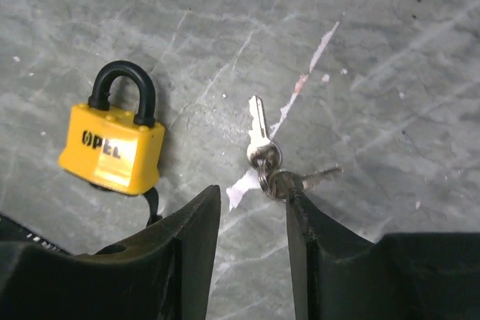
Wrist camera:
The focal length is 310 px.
Prompt: If the gripper's shell got scuffed by the black shackle at column 120, row 69, which side, right or left in the camera's view, would the scuff least likely be on? Answer in JSON.
Response: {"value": "right"}

Prompt: In a Ken Burns effect going from the key at column 284, row 180 to the yellow padlock at column 111, row 153, does the view drift left or right? Answer in JSON.
Response: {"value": "left"}

Prompt: If the image were flipped top to bottom before planning, on which side, right or left, would the yellow padlock at column 111, row 153 appear? Answer in JSON.
Response: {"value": "left"}

Prompt: Where would you grab the black shackle at column 120, row 69, its right or left side, to pull it in toward the middle of the image? Answer in JSON.
Response: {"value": "right"}

